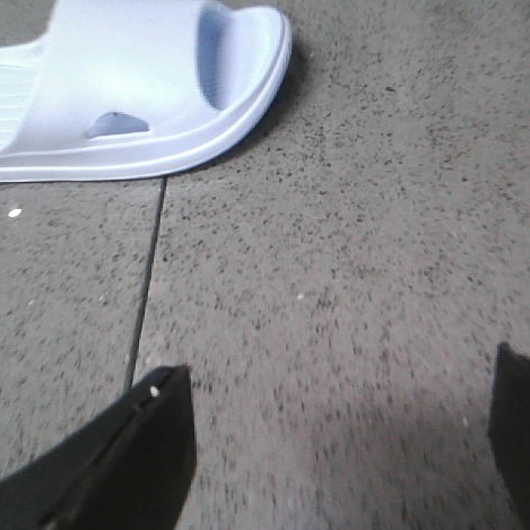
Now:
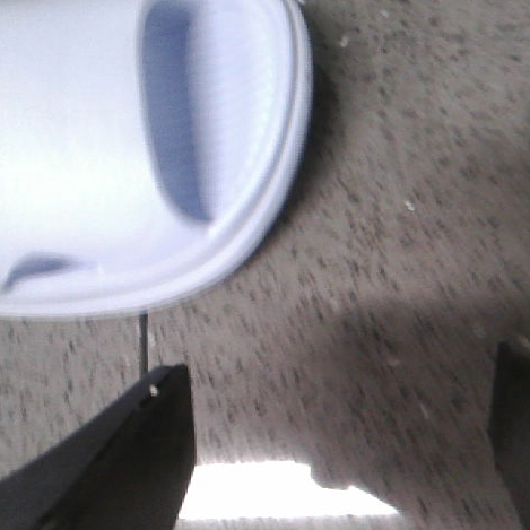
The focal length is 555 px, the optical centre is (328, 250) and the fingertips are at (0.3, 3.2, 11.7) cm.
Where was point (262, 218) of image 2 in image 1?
[254, 112]
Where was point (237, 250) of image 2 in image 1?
[235, 129]
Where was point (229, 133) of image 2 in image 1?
[239, 69]
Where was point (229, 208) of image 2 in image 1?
[235, 100]
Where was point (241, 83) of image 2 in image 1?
[249, 48]
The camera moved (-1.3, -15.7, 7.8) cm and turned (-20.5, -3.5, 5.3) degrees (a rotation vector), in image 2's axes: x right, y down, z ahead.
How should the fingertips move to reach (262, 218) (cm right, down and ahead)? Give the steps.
Match in image 1: (254, 112)
Lens distortion: small
Corrected for the turn = (254, 112) rotated by (20.5, 3.5, -5.3) degrees = (254, -121)
Shift in y = -121 - 218 = -339 px
Pixels from centre = -121 - 250 = -371 px
Depth = (focal length · move down - pixels from centre · move ahead) / shift = (555 · (-15.7) - (-371) · 7.8) / (-339) = (-8713.5 - (-2893.8)) / (-339) = -5819.7 / (-339) = 17.2 cm
Right of the camera = (x - centre x) · depth / focal length = (262 - 328) · 17.2 / 555 = -2.0 cm
Down from the camera = (y - centre y) · depth / focal length = (218 - 250) · 17.2 / 555 = -1.0 cm
Offset = (right, down, depth) - fingertips = (-2.0, -1.0, 17.2) - (0.3, 3.2, 11.7) = (-2.3, -4.2, 5.5) cm
Between the fingers? no
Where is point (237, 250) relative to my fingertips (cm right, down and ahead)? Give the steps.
Match in image 1: (235, 129)
Lens distortion: small
Corrected for the turn = (235, 129) rotated by (20.5, 3.5, -5.3) degrees = (236, -95)
Shift in y = -95 - 250 = -345 px
Pixels from centre = -95 - 250 = -345 px
Depth = (focal length · move down - pixels from centre · move ahead) / shift = (555 · (-15.7) - (-345) · 7.8) / (-345) = (-8713.5 - (-2691)) / (-345) = -6022.5 / (-345) = 17.5 cm
Right of the camera = (x - centre x) · depth / focal length = (237 - 328) · 17.5 / 555 = -2.9 cm
Down from the camera = (y - centre y) · depth / focal length = (250 - 250) · 17.5 / 555 = 0.0 cm
Offset = (right, down, depth) - fingertips = (-2.9, 0.0, 17.5) - (0.3, 3.2, 11.7) = (-3.2, -3.2, 5.8) cm
Between the fingers? no
